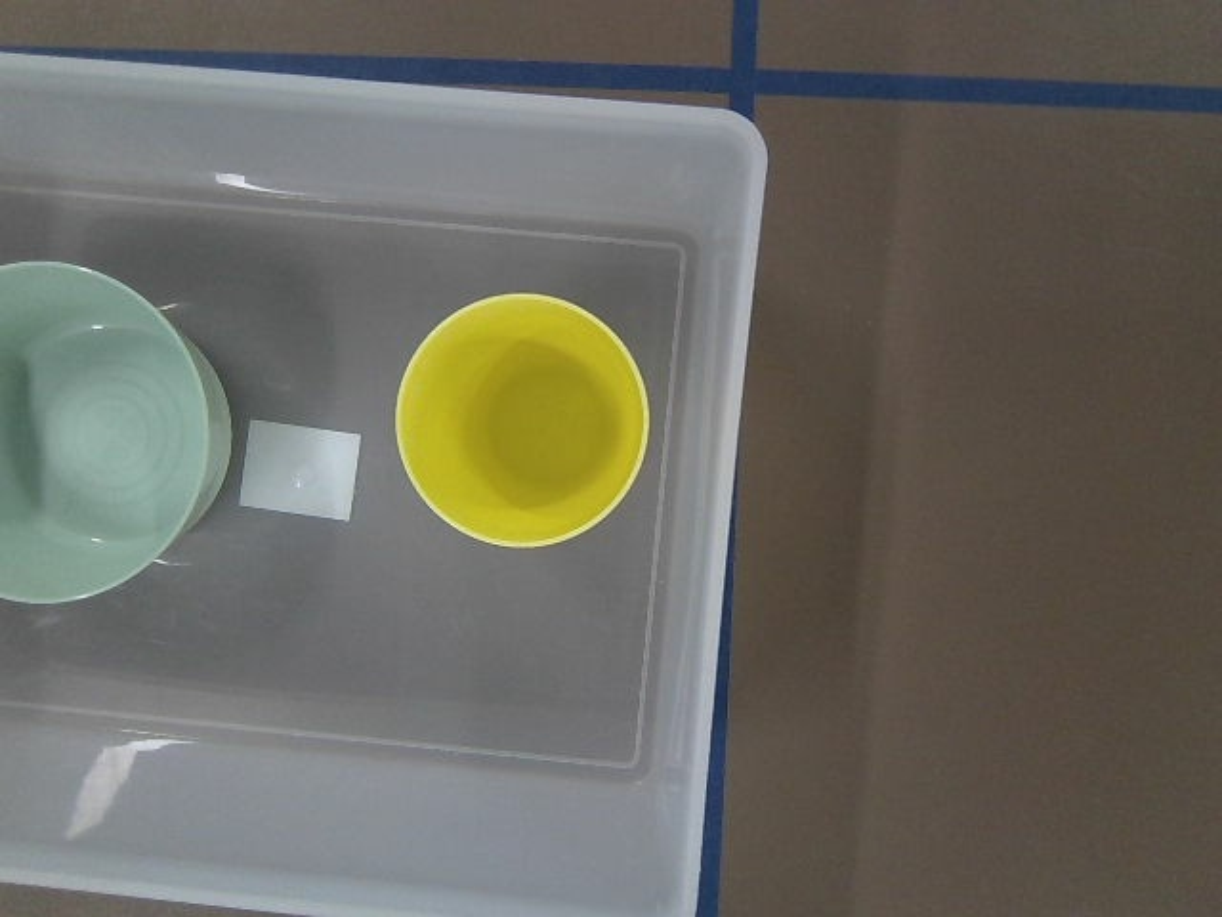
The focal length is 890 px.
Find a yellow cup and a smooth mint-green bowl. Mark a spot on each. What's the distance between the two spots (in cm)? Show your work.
Yellow cup: at (524, 402), depth ≈ 34.7 cm
Smooth mint-green bowl: at (111, 405), depth ≈ 35.3 cm
Offset across the image ≈ 16.5 cm
Depth offset = 35.3 − 34.7 = 0.6 cm
Distance = √(offset across the image² + depth offset²) = √(16.5² + 0.6²) = 16.5 cm
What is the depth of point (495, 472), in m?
0.338
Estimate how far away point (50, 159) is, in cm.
34.0
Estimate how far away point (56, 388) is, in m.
0.353
